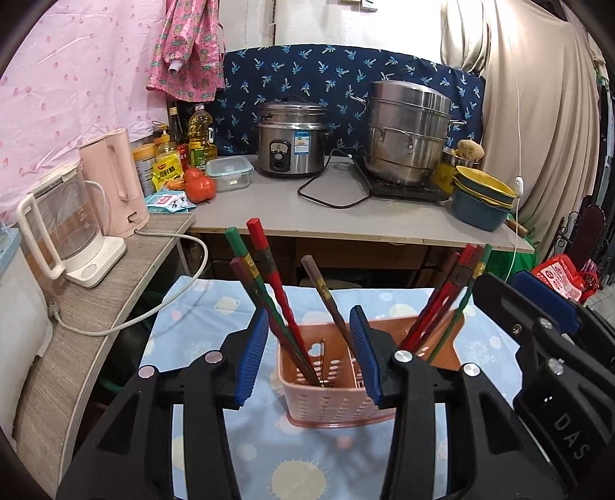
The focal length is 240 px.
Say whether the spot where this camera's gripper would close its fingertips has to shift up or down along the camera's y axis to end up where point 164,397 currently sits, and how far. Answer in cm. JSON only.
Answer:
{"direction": "down", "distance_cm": 1.8}

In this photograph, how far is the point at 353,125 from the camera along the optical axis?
3.050 feet

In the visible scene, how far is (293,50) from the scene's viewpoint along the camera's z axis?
27.85 inches

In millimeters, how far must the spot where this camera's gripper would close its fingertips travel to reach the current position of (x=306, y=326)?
77

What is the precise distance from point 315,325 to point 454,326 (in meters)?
0.150

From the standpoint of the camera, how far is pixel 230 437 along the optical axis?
211mm

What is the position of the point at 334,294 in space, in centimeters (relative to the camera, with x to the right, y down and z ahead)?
(4.8, 8.2, 42.2)

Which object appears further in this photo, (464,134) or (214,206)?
(464,134)

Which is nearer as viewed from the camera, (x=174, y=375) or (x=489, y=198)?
(x=174, y=375)

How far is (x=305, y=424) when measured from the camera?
0.756 ft

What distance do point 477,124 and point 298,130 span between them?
2.620 feet

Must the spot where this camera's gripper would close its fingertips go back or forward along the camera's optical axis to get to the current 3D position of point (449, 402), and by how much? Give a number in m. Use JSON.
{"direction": "back", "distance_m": 0.070}

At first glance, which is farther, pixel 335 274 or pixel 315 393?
pixel 335 274

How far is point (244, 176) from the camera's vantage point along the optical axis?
2.254 feet

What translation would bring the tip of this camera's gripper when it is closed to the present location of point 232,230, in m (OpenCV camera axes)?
(-0.049, -0.047, 0.016)

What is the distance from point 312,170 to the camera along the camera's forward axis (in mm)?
789

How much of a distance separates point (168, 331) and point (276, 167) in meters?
0.594

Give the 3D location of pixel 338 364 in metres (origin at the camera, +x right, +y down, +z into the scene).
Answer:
(0.034, 0.125, 0.236)

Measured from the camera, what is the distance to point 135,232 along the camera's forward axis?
0.449 meters

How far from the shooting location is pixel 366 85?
787 mm

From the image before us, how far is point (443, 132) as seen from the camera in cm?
58.0

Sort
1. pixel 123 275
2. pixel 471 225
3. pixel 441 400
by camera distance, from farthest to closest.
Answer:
pixel 471 225 → pixel 123 275 → pixel 441 400

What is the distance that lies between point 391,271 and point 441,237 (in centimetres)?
34.4

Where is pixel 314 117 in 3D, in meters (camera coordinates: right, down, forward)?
(0.023, -0.428, 0.685)

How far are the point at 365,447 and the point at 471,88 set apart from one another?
1.272 m

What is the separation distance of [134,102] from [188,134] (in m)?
0.297

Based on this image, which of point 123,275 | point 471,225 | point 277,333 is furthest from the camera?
point 471,225
